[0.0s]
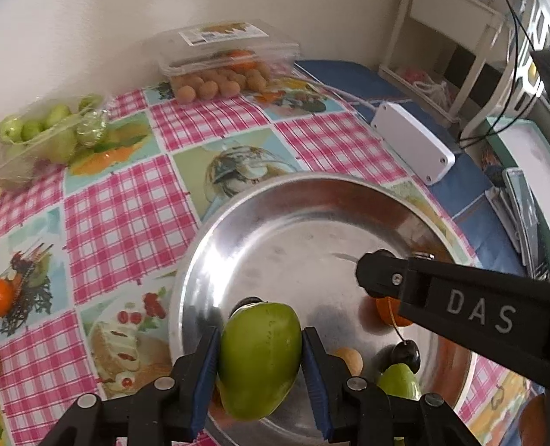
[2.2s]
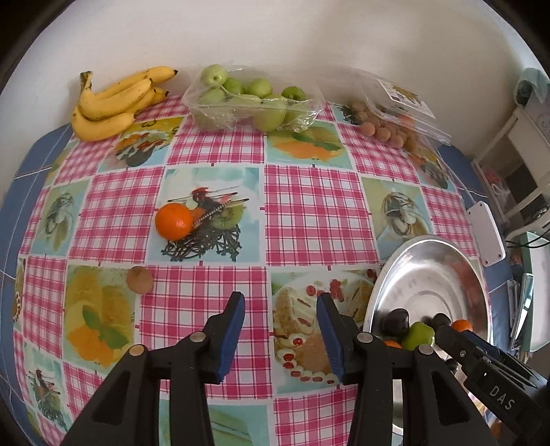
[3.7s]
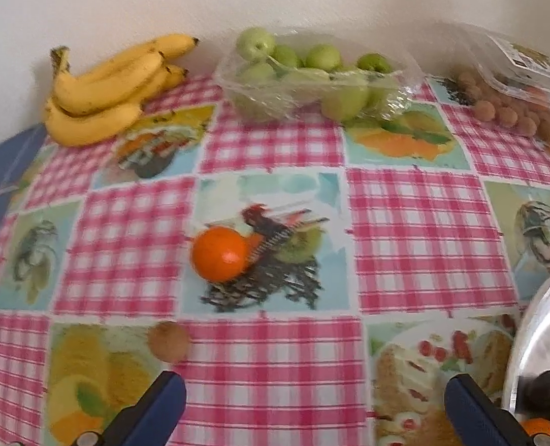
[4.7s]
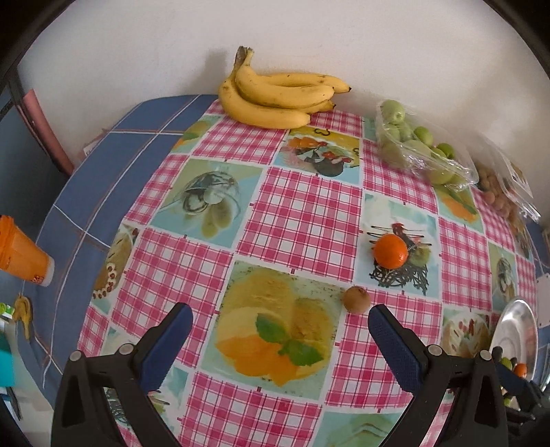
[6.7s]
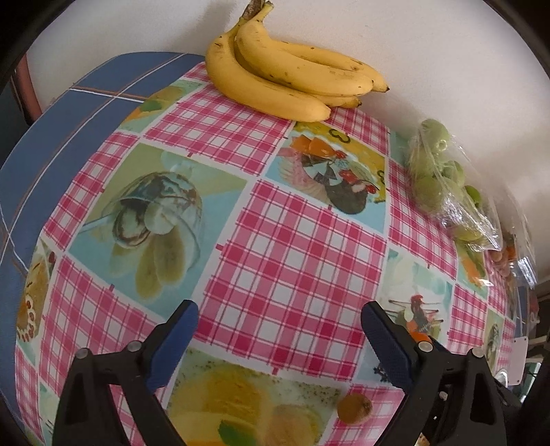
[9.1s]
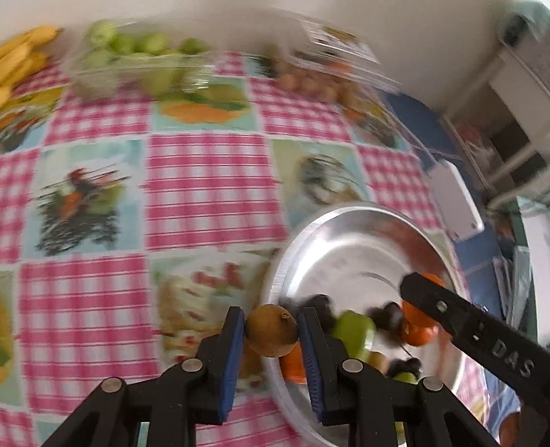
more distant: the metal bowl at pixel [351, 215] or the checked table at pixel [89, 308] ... metal bowl
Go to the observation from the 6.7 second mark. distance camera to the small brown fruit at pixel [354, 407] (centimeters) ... 10.2
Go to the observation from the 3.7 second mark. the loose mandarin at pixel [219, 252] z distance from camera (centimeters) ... 18.8
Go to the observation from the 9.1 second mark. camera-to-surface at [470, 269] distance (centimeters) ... 32.1
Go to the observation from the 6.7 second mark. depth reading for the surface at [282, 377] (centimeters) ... 11.8
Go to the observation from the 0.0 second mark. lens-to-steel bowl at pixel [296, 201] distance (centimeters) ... 21.9
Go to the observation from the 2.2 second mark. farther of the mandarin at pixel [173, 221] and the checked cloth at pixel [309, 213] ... checked cloth
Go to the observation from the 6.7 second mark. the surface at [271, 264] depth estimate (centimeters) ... 14.2
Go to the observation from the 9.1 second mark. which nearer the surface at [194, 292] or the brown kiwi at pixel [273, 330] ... brown kiwi at pixel [273, 330]
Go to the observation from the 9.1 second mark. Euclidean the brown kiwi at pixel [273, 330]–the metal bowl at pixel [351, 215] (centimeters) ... 15.4
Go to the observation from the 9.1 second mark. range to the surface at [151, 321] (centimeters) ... 17.2
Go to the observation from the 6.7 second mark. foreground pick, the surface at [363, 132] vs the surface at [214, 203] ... surface at [214, 203]
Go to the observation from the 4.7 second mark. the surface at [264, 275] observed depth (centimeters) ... 20.3
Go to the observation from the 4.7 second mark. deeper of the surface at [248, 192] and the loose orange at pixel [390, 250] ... surface at [248, 192]
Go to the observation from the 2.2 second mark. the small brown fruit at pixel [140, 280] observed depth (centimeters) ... 15.2
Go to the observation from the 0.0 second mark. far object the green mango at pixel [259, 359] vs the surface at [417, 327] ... surface at [417, 327]
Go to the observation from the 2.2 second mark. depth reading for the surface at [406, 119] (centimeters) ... 23.3
